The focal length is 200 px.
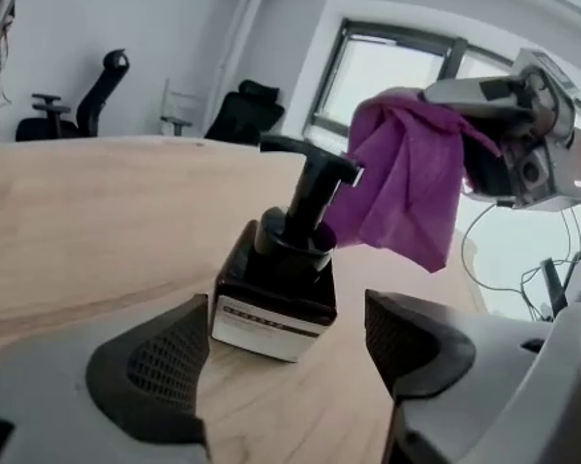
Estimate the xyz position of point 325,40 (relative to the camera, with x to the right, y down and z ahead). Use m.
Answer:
(0.286, -1.458, 1.115)

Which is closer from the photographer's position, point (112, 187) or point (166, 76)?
point (112, 187)

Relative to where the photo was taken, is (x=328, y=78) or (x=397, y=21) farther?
(x=328, y=78)

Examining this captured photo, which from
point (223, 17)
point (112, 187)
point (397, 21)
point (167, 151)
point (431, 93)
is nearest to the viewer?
point (431, 93)

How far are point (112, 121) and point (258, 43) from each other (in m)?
1.523

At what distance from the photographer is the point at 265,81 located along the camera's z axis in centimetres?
140.0

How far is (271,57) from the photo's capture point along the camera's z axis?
1.296m

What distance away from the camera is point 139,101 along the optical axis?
4.338 feet

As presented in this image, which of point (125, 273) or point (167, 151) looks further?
point (167, 151)

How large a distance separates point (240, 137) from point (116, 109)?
4.036 feet

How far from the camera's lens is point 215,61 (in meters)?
1.537

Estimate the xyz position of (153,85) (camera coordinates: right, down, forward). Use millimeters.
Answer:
(-1273, -1294, 1310)

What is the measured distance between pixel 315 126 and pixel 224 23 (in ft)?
4.838

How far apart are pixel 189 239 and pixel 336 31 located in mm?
1893

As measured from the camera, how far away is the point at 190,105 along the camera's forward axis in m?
1.682

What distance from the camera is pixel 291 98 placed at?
1.311 metres

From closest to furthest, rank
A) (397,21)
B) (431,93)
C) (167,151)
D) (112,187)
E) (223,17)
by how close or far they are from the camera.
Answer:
(431,93), (112,187), (167,151), (397,21), (223,17)

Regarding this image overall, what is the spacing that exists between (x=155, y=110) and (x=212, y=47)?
0.872m

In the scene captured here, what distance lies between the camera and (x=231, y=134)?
135.0cm

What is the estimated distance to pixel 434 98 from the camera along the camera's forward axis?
11.4 centimetres

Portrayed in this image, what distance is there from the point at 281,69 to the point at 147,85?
124.4 cm

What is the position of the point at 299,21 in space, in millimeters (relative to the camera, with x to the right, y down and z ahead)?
(78, -1608, 1047)

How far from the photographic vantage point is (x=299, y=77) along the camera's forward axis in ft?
3.994
